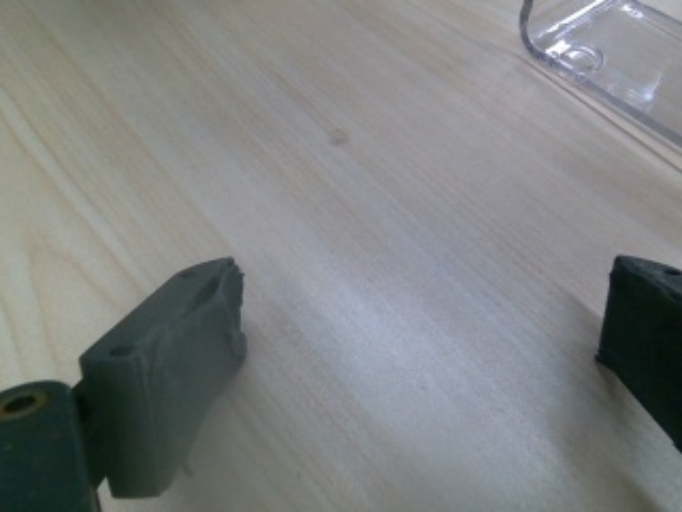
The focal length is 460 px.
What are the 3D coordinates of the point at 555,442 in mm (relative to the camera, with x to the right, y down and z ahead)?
(44, 38, 91)

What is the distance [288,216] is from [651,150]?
0.339 feet

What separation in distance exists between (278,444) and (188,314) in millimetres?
39

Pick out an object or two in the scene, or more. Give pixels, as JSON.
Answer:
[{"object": "clear organizer", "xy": [676, 73]}]

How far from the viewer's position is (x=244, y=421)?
0.099 metres

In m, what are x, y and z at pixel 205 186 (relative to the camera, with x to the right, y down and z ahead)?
(-0.036, -0.019, 0.130)

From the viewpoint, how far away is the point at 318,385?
10.1 centimetres

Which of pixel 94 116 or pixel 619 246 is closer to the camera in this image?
pixel 619 246

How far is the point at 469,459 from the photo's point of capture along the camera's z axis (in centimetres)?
9.1

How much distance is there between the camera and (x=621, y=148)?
4.91 inches

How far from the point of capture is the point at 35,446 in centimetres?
5.5

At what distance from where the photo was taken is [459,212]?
0.119 metres

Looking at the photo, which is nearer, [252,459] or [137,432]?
[137,432]

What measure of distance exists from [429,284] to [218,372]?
52mm

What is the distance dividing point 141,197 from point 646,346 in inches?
4.84

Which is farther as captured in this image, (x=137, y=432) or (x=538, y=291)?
(x=538, y=291)

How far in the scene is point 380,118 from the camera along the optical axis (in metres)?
0.137

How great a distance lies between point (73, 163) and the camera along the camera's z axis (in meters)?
0.138
